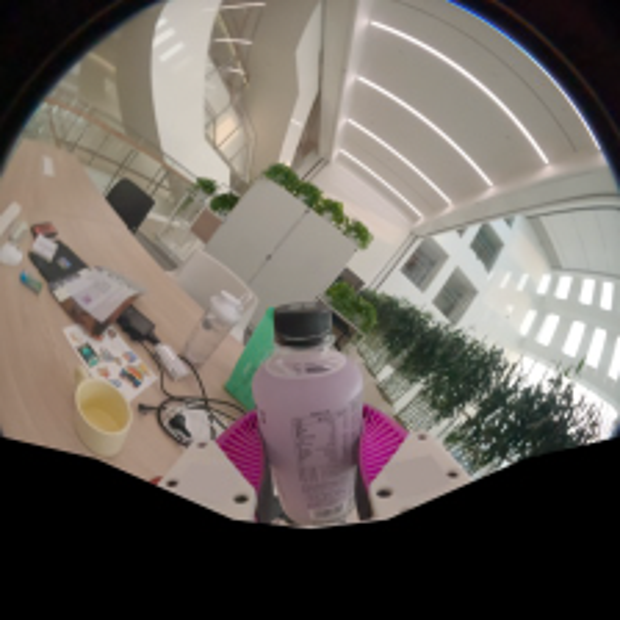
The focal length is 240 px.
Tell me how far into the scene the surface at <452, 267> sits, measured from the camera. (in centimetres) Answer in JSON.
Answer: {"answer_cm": 577.3}
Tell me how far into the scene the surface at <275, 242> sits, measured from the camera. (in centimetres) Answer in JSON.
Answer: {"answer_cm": 282.9}
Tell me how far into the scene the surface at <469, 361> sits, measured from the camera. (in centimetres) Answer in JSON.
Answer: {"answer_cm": 244.0}
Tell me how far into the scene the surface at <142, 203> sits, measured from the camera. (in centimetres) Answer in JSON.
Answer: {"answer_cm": 126.7}
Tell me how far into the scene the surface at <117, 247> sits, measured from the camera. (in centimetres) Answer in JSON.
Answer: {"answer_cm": 70.3}
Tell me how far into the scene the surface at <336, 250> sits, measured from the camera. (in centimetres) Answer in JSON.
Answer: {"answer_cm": 284.0}
